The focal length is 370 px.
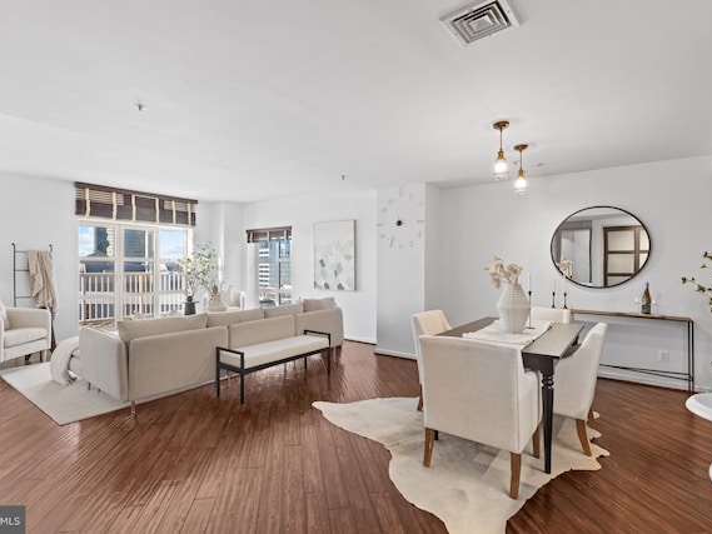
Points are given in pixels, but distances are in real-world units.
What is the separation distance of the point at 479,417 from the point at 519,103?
217cm

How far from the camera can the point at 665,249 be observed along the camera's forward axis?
431 cm

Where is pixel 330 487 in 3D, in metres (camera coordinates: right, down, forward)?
(-0.15, 1.32, 2.23)

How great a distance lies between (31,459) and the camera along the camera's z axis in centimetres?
240

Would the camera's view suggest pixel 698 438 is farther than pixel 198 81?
Yes

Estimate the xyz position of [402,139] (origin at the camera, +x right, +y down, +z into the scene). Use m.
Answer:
(0.42, -1.19, 3.48)

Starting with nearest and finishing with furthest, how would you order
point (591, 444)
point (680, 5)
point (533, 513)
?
point (680, 5) → point (533, 513) → point (591, 444)

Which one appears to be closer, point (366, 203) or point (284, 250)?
point (366, 203)

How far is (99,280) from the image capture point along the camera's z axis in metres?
6.05

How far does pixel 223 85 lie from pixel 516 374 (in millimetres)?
2512

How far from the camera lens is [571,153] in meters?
3.95

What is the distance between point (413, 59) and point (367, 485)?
2.52 meters

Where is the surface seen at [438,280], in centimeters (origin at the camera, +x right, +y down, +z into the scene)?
(121, 20, 558)

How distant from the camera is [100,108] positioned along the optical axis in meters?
2.70

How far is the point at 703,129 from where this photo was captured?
3304 millimetres

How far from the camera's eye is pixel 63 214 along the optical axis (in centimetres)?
549

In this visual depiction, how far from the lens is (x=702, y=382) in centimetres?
412

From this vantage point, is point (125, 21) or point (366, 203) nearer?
point (125, 21)

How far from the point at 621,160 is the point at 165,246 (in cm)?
720

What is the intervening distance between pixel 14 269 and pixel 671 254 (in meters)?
8.25

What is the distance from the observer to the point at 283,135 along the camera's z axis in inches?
133

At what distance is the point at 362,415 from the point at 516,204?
11.6ft

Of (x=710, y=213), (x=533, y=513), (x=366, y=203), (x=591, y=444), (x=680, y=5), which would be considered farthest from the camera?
(x=366, y=203)
